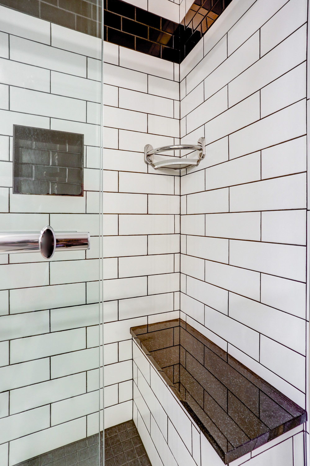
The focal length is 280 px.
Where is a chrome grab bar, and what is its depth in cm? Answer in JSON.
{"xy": [175, 148], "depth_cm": 117.2}
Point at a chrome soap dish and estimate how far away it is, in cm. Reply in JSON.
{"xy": [175, 160], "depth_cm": 120.1}
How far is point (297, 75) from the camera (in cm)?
82.4
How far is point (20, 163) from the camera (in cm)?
60.9
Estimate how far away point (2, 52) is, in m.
0.584
